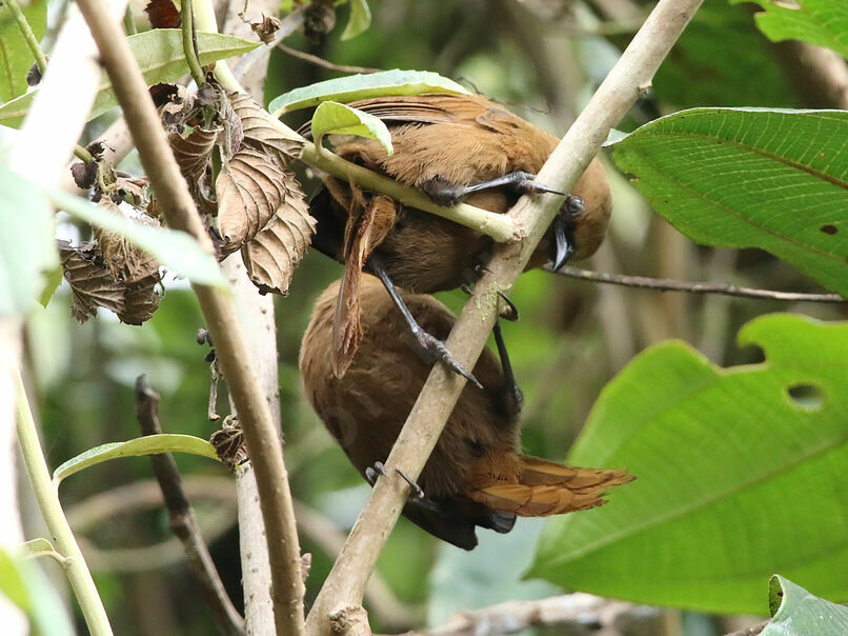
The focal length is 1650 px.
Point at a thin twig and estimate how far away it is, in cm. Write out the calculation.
Location: (700, 285)
Opposite edges: (558, 273), (844, 301)
Apparent size = sqrt((844 - 558)^2 + (301 - 273)^2) = 287 px
Real size: about 9.5 cm
Distance = focal length * real size / apparent size = 1650 * 9.5 / 287 = 54.6 cm
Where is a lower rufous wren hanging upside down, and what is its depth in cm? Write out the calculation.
Location: (471, 430)
Opposite edges: (309, 323), (568, 511)
Apparent size = sqrt((568 - 309)^2 + (511 - 323)^2) = 320 px
Real size: about 10.3 cm
Distance = focal length * real size / apparent size = 1650 * 10.3 / 320 = 53.1 cm
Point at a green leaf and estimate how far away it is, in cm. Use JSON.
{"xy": [148, 59], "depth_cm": 42.1}
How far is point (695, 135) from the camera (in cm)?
45.6
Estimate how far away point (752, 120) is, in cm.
44.5
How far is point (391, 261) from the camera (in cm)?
52.6
